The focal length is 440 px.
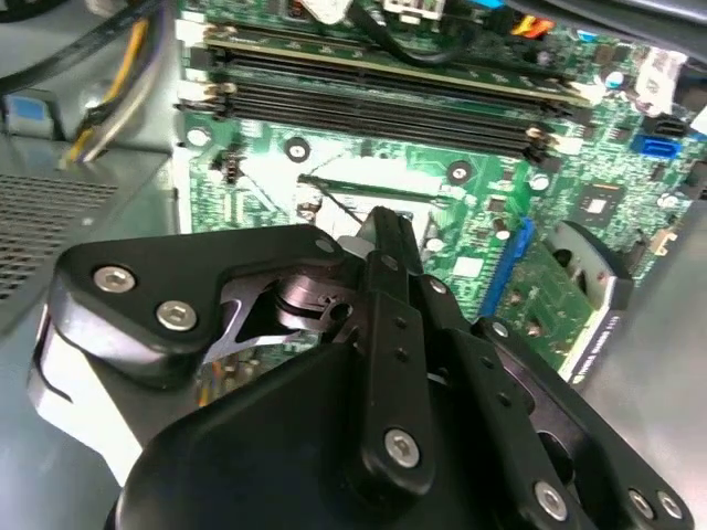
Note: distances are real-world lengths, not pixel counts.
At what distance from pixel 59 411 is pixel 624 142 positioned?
22.7 centimetres

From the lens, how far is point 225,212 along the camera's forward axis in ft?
0.70

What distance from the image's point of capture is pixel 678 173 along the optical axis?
0.20 meters

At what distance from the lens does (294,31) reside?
165 mm

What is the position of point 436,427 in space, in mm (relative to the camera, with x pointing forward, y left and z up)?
(81, -16, -31)

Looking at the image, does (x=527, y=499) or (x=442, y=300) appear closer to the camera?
(x=527, y=499)

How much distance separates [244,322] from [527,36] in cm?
13.1

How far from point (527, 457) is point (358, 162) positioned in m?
0.15

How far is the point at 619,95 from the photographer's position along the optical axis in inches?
7.24

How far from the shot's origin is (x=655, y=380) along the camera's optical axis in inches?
9.04

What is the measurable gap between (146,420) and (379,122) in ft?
0.50

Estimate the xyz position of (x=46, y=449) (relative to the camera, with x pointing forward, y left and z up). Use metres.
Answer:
(0.125, 0.088, -0.054)

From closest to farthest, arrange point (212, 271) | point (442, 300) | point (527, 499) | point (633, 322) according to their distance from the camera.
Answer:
1. point (527, 499)
2. point (212, 271)
3. point (442, 300)
4. point (633, 322)

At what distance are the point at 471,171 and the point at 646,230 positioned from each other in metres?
0.10

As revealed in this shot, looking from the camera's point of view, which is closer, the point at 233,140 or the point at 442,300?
the point at 442,300

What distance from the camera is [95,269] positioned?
0.238 ft

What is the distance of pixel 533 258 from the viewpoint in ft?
0.66

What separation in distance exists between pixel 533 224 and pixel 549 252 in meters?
0.02

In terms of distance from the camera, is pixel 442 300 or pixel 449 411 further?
pixel 442 300

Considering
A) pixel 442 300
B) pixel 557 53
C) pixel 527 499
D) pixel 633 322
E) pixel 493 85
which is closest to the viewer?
pixel 527 499

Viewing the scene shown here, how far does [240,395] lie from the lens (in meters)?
0.07

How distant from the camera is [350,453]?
6.3 centimetres

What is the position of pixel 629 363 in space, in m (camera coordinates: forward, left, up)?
(0.249, -0.159, -0.058)
